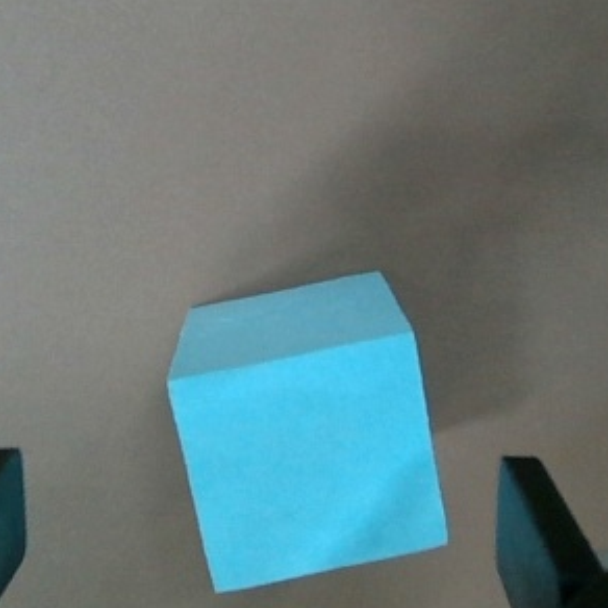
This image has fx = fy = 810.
If I'm looking through this camera, how far away is the blue block @ x=294, y=388? Measure in metres. Digits only. 0.195
Any idea how wide the blue block @ x=294, y=388 is? Measure in metres. Digits only. 0.061
